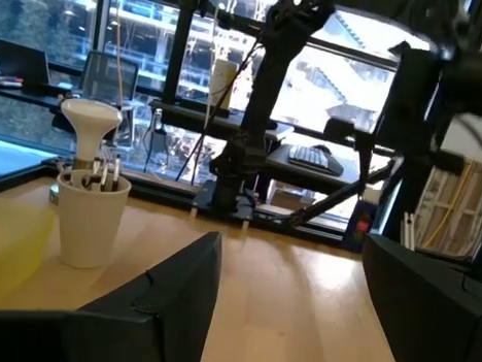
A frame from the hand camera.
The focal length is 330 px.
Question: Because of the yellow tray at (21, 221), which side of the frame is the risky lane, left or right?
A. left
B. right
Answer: A.

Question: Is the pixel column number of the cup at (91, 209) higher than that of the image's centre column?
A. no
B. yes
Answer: A.

